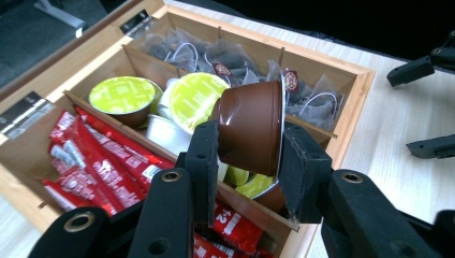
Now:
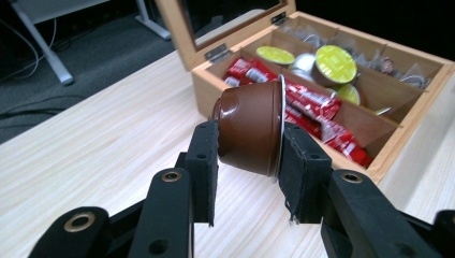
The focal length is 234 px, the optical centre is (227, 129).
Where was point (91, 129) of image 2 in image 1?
out of view
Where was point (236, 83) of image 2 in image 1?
[66, 155]
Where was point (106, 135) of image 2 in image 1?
out of view
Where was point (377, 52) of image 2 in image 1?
[272, 62]
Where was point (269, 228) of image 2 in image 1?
out of view
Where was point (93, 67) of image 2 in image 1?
out of view
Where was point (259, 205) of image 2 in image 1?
out of view
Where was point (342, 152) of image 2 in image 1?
out of view
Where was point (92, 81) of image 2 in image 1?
out of view
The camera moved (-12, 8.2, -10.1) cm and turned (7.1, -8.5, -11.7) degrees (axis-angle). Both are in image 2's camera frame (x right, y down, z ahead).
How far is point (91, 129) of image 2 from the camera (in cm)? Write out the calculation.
Match in image 1: out of view, so can't triangulate
Estimated depth ≈ 33.5 cm
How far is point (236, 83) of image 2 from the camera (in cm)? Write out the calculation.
Match in image 1: (66, 155)
Lens distortion: small
With the camera's turn undone = (66, 155) rotated by (-7.1, 8.5, 11.7) degrees = (106, 153)
Shift in x = 106 - 236 = -130 px
Pixels from centre = 106 - 227 = -121 px
Depth = (focal length · move right - pixels from centre · move ahead) / shift = (234 · (-12) - (-121) · (-10.1)) / (-130) = (-2808 - 1222.1) / (-130) = -4030.1 / (-130) = 31.0 cm
